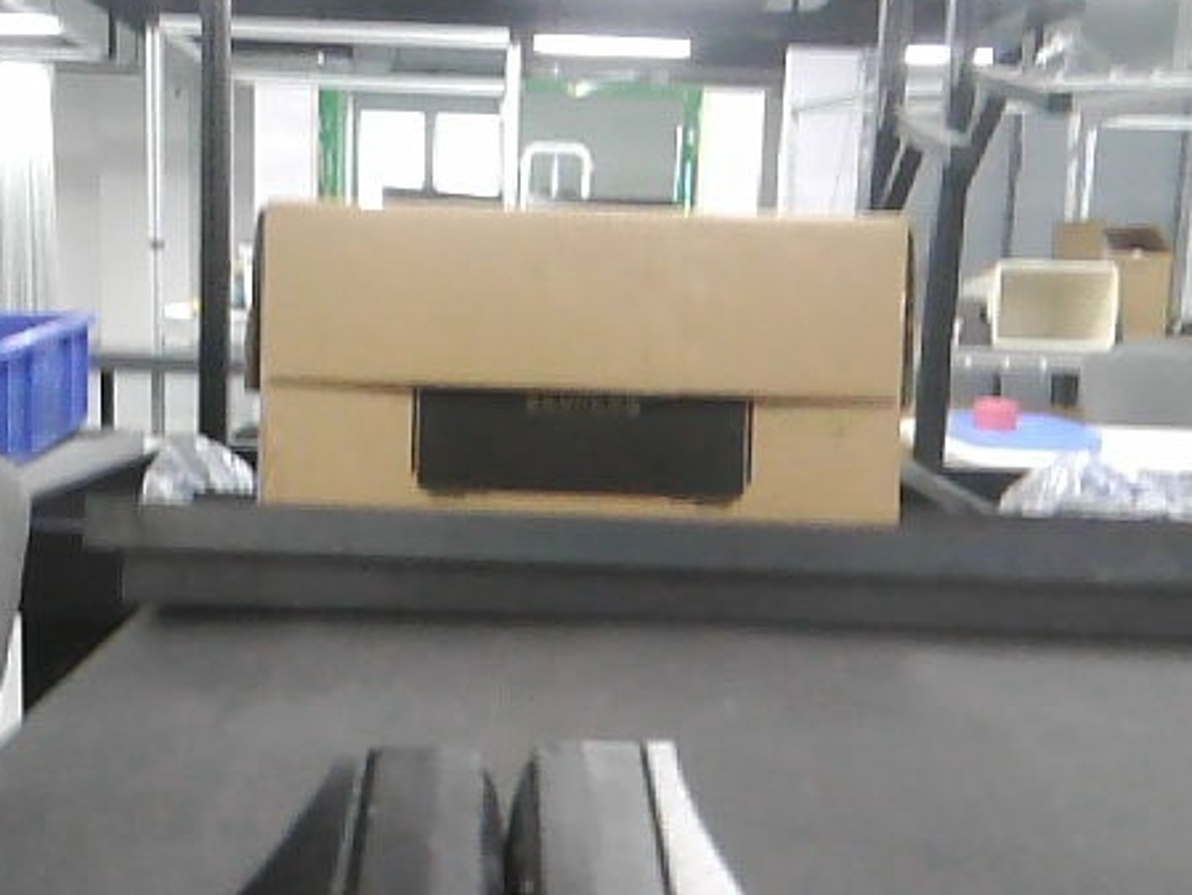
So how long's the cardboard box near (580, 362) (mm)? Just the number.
454
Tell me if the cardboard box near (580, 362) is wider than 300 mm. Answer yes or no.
No
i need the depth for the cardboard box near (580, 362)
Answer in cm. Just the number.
92.8
